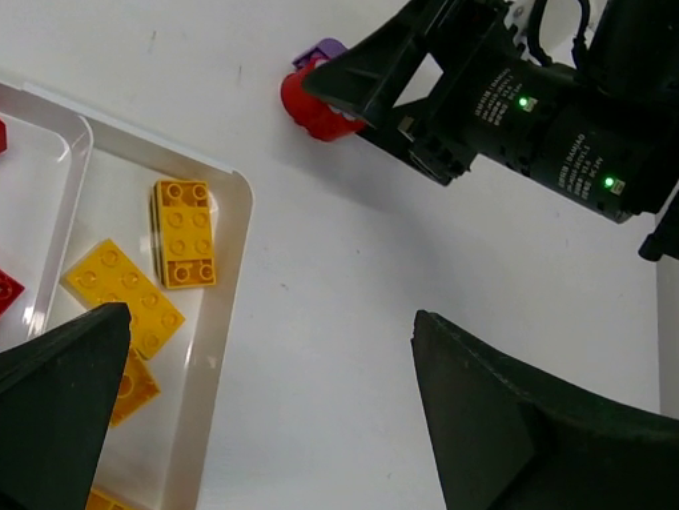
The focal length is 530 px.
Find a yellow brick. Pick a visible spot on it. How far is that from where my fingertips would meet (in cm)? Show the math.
Where the fingertips would meet: at (267, 319), depth ≈ 14.9 cm
Yellow brick: at (107, 276), depth ≈ 27.7 cm
Forward = object depth - fingertip depth = 27.7 - 14.9 = 12.8 cm
Right of the fingertips ≈ -9.0 cm
Down from the fingertips ≈ -0.8 cm
Total distance = √(forward² + right² + down²) = √(12.8² + (-9.0)² + (-0.8)²) = 15.7 cm
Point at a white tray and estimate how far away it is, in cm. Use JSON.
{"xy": [153, 454], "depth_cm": 30.2}
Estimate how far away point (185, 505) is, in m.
0.279
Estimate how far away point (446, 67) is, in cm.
29.9
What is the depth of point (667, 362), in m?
0.764
